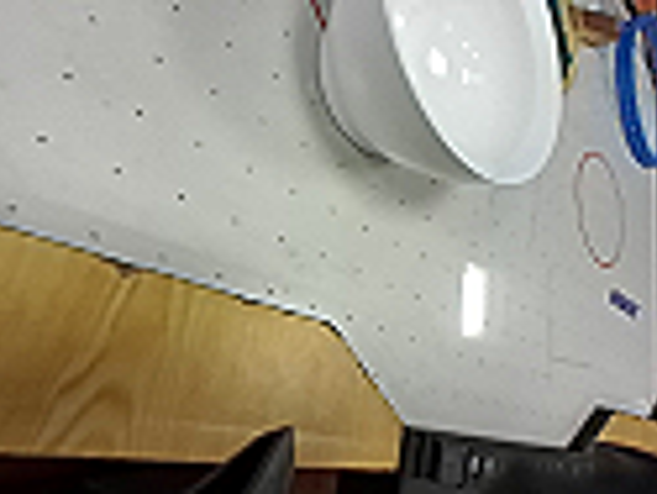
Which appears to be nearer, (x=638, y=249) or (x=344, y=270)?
(x=344, y=270)

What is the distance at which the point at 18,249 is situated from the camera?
0.151 metres

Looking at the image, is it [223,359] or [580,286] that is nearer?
[223,359]

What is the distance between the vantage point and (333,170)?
0.831 ft

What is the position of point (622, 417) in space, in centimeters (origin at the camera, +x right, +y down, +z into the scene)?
(27.4, 16.0, 42.5)

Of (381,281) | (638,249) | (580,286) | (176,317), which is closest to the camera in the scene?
(176,317)

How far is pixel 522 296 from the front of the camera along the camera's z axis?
1.186 feet

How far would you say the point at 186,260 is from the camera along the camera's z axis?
0.200 meters

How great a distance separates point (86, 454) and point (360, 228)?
0.160m

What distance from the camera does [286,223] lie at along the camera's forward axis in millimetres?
232

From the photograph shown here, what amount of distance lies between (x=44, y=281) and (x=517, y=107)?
23.8 centimetres

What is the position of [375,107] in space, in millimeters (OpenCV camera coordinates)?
(20, -60, 204)

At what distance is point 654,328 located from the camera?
0.533 meters

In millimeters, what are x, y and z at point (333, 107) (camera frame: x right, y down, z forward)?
(3, -73, 248)

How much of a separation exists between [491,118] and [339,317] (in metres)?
0.140

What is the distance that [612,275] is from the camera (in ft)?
1.561

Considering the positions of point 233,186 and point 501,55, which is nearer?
point 233,186

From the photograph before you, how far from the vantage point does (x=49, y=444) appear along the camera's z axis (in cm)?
15.0

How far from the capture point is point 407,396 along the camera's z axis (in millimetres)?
271

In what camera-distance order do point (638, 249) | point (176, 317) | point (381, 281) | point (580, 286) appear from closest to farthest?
point (176, 317), point (381, 281), point (580, 286), point (638, 249)

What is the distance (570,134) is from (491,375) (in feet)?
0.857

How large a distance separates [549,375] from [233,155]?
0.309m

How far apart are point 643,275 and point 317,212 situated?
47.2cm
